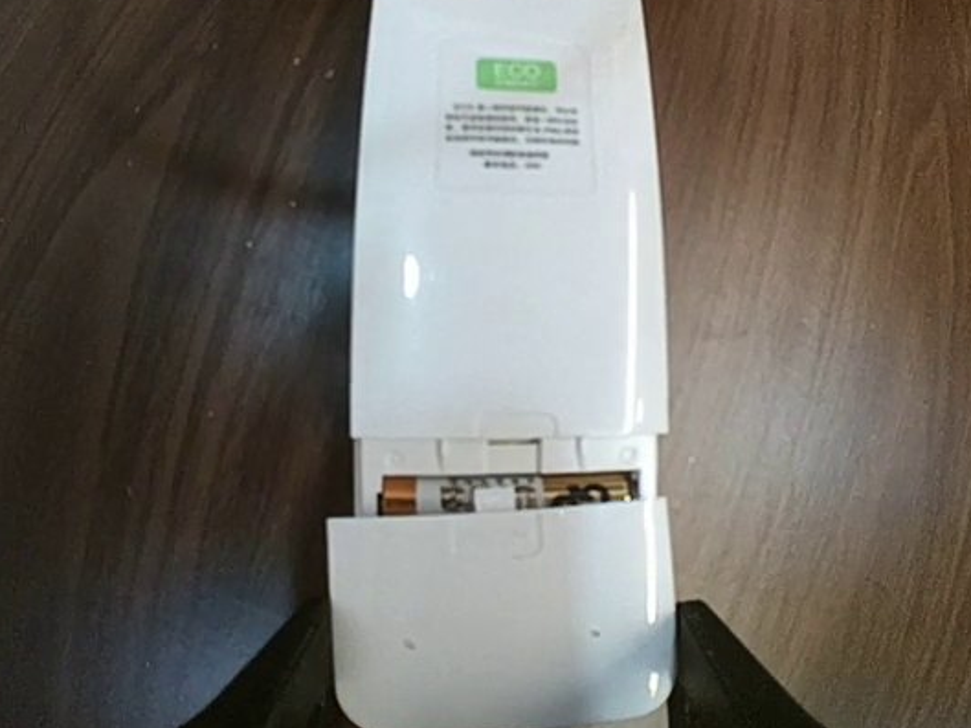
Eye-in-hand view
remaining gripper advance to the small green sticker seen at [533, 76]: 5 cm
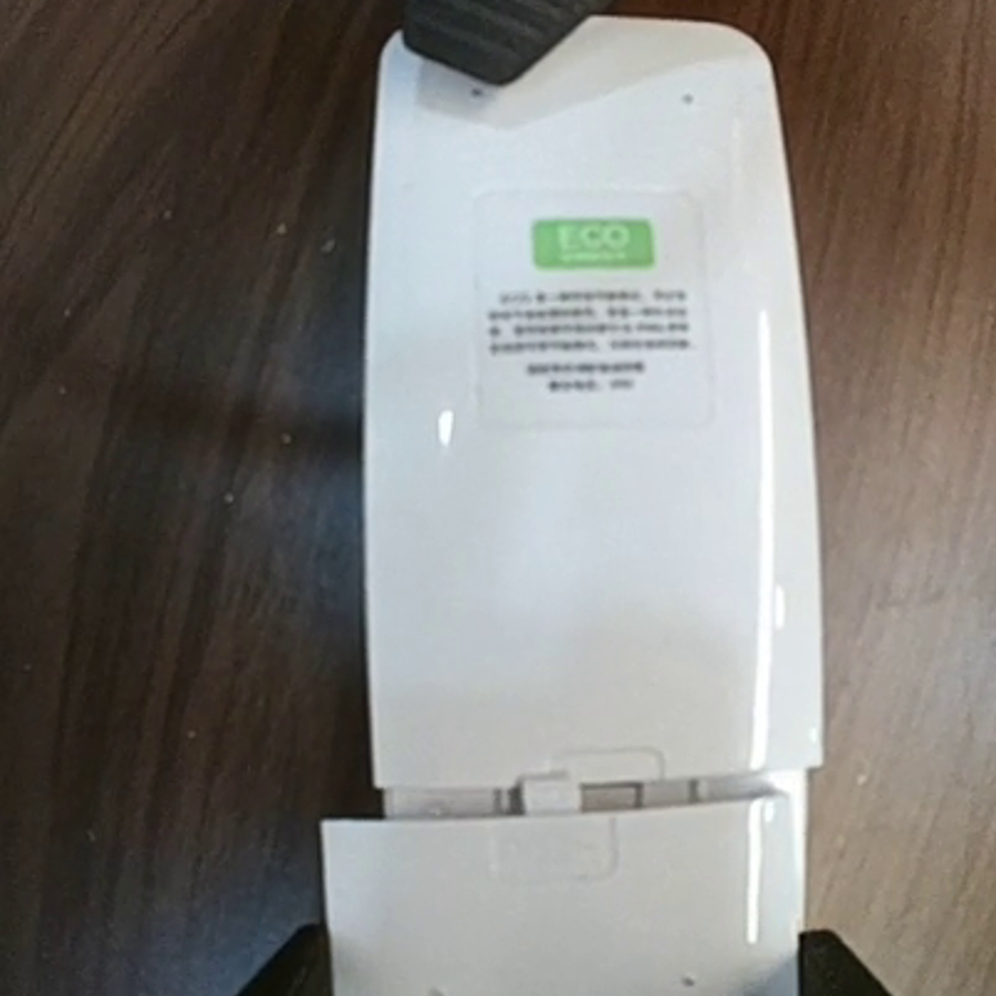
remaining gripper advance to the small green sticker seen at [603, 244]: 4 cm
